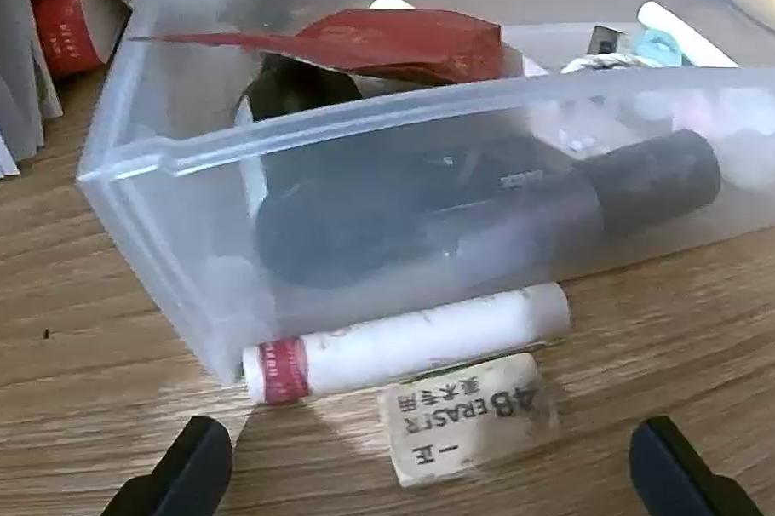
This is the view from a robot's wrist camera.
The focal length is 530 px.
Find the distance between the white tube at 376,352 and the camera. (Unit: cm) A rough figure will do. Approximately 12 centimetres.
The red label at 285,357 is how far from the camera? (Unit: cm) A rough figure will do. Roughly 12 centimetres.
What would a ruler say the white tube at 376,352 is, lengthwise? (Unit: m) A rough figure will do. It's about 0.08 metres long.
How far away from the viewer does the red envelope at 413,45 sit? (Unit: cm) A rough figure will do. Looks like 13 centimetres.
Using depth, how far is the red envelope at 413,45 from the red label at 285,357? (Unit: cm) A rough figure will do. It's about 9 centimetres.
